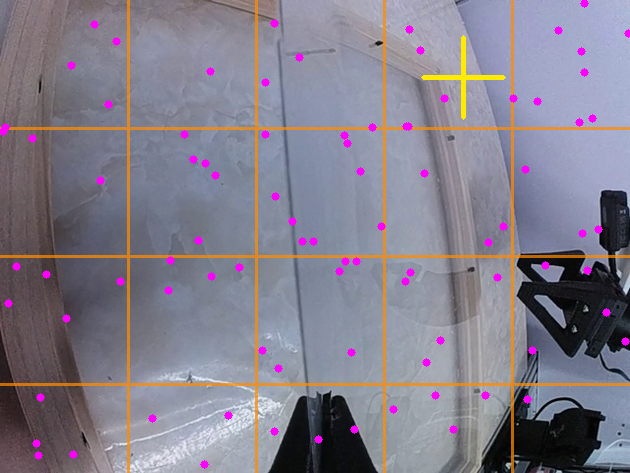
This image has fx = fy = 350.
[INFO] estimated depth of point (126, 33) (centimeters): 13.0
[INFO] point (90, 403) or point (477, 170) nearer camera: point (90, 403)
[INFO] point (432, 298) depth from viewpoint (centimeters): 28.5
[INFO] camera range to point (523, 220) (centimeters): 55.9
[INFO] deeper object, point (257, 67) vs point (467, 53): point (467, 53)
